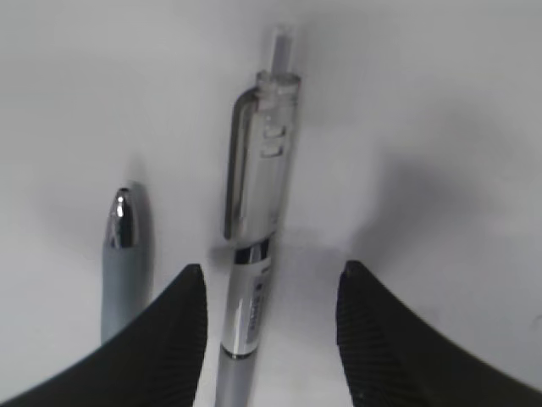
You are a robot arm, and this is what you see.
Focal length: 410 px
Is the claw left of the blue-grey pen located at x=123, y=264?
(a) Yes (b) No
b
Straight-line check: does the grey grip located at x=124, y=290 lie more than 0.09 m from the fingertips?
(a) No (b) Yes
a
